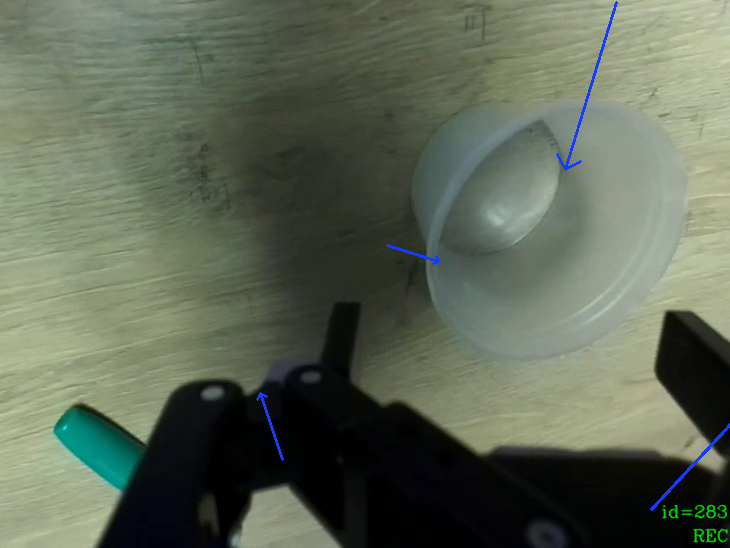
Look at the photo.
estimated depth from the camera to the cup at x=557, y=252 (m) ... 0.295
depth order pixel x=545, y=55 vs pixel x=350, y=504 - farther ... pixel x=545, y=55
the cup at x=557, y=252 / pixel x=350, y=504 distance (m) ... 0.228
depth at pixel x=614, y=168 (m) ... 0.260
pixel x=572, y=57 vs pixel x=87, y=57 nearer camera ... pixel x=87, y=57
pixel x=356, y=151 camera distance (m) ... 0.270
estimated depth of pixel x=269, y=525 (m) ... 0.368
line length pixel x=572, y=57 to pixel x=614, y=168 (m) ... 0.061
